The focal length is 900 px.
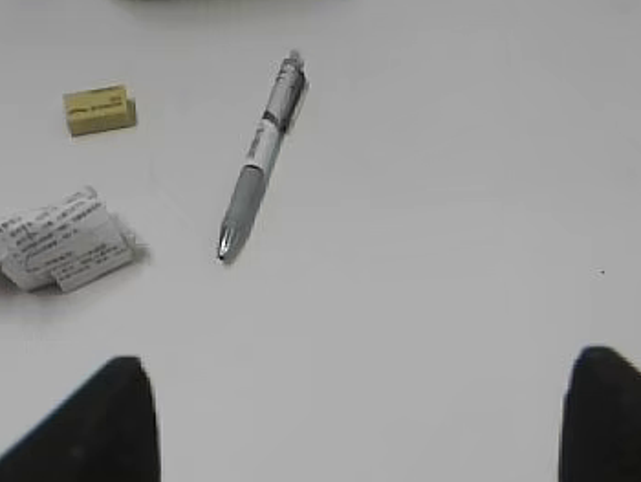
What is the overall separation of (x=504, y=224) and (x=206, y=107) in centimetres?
17.1

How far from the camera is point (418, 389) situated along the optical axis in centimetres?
37.6

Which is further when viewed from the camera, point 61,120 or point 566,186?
point 61,120

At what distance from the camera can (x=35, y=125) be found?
1.568 feet

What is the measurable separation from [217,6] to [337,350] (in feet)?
0.804

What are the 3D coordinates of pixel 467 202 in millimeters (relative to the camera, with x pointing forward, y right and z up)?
(438, 73, 19)

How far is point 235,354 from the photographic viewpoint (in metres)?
0.390

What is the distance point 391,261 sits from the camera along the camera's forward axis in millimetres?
417

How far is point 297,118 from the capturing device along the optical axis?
476 mm

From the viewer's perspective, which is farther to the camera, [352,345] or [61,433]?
[352,345]

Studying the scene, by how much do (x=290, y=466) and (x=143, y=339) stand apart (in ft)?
0.290

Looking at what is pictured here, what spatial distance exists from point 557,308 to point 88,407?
1.063 feet

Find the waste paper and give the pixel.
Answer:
(48, 246)

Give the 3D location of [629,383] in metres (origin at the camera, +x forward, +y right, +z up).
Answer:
(0.105, 0.036, -0.017)

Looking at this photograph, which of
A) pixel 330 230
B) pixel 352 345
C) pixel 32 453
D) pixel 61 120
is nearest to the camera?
pixel 32 453

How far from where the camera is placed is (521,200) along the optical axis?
437mm

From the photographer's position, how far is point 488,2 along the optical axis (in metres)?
0.529

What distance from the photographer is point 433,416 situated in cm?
36.8
